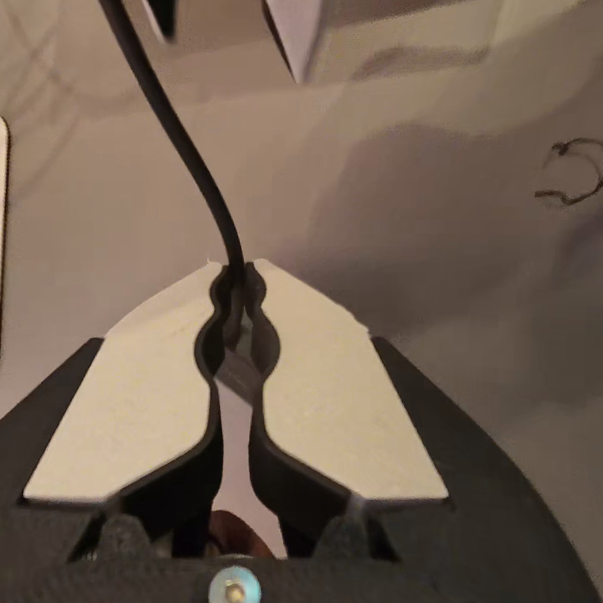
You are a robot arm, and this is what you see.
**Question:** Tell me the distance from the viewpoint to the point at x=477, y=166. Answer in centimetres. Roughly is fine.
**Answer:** 23 centimetres

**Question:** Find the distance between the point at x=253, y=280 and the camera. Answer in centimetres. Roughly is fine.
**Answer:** 11 centimetres

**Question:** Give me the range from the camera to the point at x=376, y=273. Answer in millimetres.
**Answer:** 237 millimetres

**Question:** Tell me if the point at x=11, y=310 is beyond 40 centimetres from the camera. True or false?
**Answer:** False

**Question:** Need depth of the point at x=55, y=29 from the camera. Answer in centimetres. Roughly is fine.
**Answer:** 30 centimetres

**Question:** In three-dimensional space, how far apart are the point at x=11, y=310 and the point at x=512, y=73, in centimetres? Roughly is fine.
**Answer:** 35 centimetres

